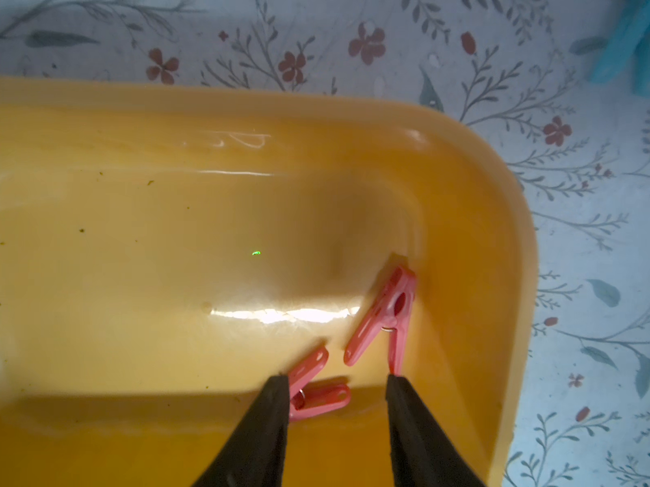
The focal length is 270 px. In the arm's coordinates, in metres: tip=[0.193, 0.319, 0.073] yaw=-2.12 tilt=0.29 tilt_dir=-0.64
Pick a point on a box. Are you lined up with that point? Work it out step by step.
Box: at (519, 253)
Spot straight below the gripper: (335, 320)
Error right in the image ≈ 0.054 m
Error up in the image ≈ 0.048 m
Image right, in the arm's axes = (cos(yaw), sin(yaw)) = (cos(-2.12), sin(-2.12)) = (-0.522, -0.853)
Image up, in the arm's axes = (-sin(yaw), cos(yaw)) = (0.853, -0.522)
Move = error right · image right + error up · image up = 0.054 · (-0.522, -0.853) + 0.048 · (0.853, -0.522) = (0.013, -0.071) m
Goal = tip + move = (0.193, 0.319) + (0.013, -0.071) = (0.206, 0.248) m
Length of the move = √(0.013² + (-0.071)²) = 0.072 m
Lined up (within 0.02 m)? 0.072 ≥ 0.02, so no
